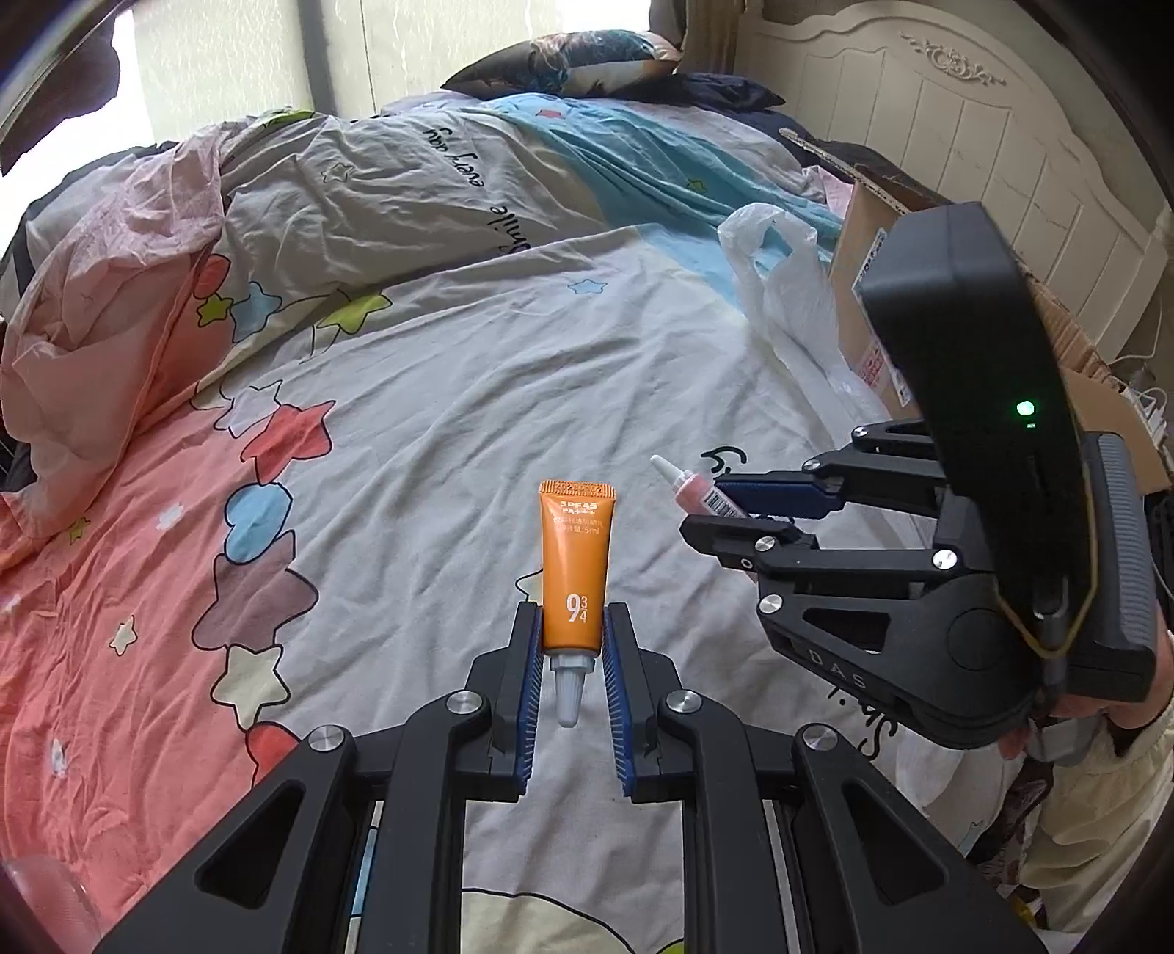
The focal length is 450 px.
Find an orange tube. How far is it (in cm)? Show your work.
Pixel: (577, 511)
Edges: (542, 566), (606, 569)
Size in the image = √((606 − 542)² + (569 − 566)²) = 64 px
Physical size ≈ 1.8 cm
Distance from the camera = focal length × physical size ÷ size in the image = 450 × 1.8 ÷ 64 = 12.7 cm
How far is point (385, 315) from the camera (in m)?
0.347
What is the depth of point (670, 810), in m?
0.168
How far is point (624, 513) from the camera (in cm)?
25.0
